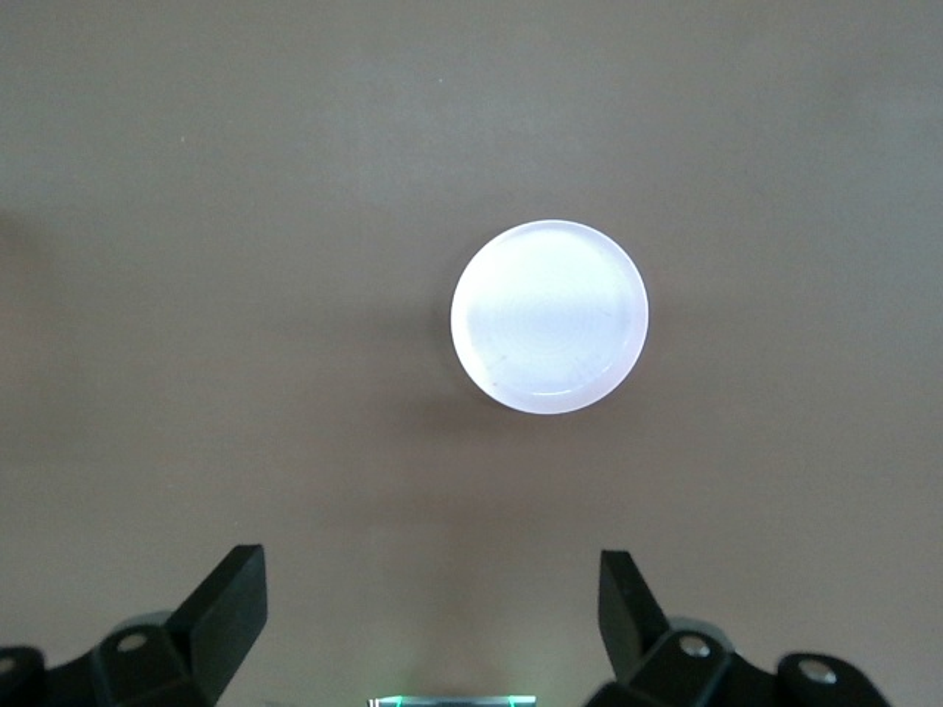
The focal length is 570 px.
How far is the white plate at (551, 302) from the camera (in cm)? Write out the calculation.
True size ≈ 18.4 cm
Edges: (451, 316), (647, 316)
Size in pixels = 647 - 451 = 196 px
Depth = focal length * true size / size in pixels = 570 * 18.4 / 196 = 53.5 cm
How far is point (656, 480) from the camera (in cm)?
59.2
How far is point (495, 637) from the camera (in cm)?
64.0
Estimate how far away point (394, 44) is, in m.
0.495
